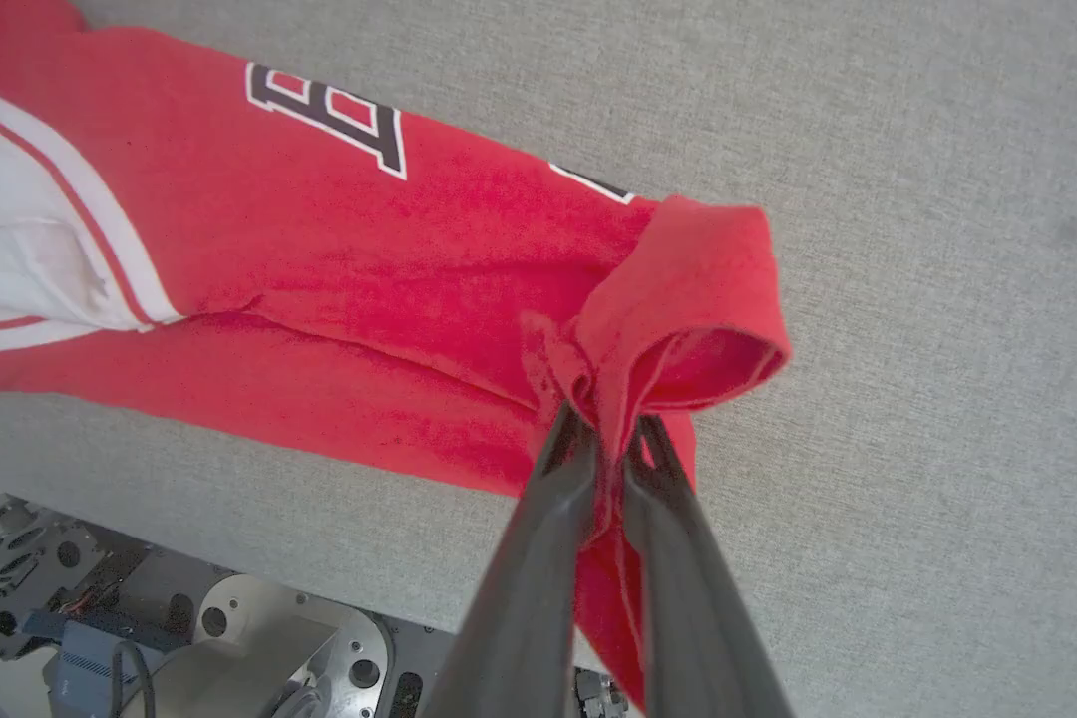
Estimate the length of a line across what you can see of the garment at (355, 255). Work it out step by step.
Physical span ≈ 13.4 cm
Edge pixels: (316, 451), (386, 105)
Span in the image = √((386 − 316)² + (451 − 105)²) = 353 px
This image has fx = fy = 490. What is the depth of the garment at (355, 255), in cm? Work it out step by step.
Depth = focal length × physical span ÷ span in the image = 490 × 13.4 ÷ 353 = 18.6 cm
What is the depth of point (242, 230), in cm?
17.6
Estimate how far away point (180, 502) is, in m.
0.21
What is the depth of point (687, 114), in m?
0.19
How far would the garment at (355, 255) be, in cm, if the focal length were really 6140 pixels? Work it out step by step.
Depth = focal length × physical span ÷ span in the image = 6140 × 13.4 ÷ 353 = 233.1 cm
